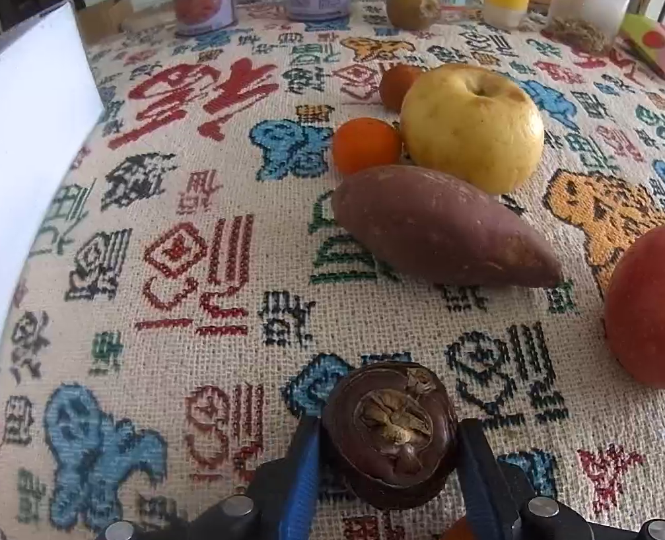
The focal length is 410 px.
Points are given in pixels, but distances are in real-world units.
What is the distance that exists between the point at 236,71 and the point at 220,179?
13.2 cm

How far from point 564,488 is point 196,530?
0.370 ft

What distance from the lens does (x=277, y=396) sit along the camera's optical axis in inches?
5.23

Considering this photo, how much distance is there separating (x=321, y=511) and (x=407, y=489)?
3.3cm

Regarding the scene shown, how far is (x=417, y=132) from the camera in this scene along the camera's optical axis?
16.9 centimetres

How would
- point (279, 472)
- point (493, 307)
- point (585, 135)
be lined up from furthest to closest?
1. point (585, 135)
2. point (493, 307)
3. point (279, 472)

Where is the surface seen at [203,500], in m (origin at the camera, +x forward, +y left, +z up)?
(0.112, 0.044, -0.072)

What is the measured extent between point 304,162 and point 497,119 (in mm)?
98

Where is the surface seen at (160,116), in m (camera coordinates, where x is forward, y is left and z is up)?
(0.248, 0.119, 0.107)

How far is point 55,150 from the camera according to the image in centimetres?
20.6

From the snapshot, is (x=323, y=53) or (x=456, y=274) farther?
(x=323, y=53)

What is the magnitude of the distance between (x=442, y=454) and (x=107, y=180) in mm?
224

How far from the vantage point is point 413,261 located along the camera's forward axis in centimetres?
14.4

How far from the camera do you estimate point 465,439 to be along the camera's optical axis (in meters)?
0.096

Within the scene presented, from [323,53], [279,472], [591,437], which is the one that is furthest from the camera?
[323,53]

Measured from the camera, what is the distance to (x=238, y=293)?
0.159 metres

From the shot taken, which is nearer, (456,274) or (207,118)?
(456,274)

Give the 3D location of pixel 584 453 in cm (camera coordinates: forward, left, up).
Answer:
(11.0, -8.6, -6.2)

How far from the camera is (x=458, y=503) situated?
10.7 centimetres

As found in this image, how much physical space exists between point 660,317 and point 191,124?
0.261 meters

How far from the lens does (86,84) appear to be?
234 millimetres

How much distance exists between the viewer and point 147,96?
27.0cm
